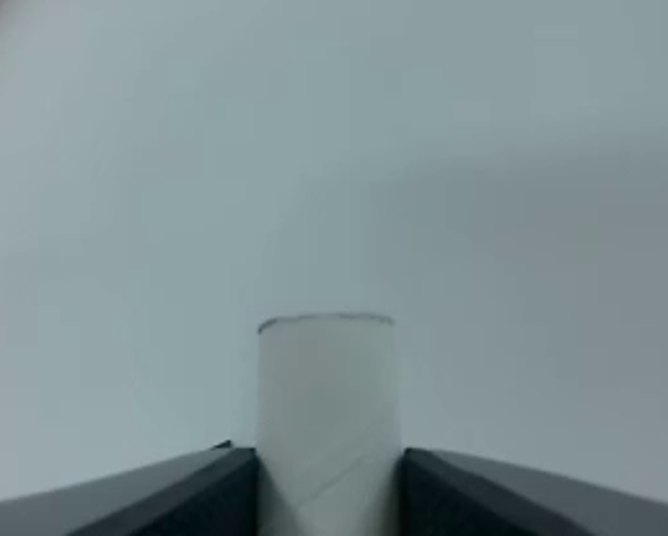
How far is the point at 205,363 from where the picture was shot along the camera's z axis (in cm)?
38.2

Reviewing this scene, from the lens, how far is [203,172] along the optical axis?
0.41 m

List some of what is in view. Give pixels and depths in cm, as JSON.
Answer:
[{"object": "tube", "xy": [330, 493], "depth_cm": 9.9}]

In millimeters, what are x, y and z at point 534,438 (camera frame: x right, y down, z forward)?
(146, 125, 256)

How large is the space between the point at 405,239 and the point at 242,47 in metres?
0.30

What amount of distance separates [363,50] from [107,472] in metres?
0.58

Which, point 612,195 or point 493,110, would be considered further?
point 493,110

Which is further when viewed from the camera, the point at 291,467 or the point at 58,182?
the point at 58,182

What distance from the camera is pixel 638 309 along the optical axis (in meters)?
0.24

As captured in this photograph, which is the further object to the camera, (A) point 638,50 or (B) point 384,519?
(A) point 638,50

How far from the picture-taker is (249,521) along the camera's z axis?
10.2 cm

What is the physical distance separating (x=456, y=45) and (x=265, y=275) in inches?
10.71

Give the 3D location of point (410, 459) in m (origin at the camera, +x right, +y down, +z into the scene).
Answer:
(0.021, 0.053, 0.101)

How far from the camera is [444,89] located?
0.31m

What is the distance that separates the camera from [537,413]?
0.26 metres

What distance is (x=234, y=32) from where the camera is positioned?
16.45 inches

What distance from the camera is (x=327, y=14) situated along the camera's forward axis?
365 mm

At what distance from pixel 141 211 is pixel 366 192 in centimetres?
28.9
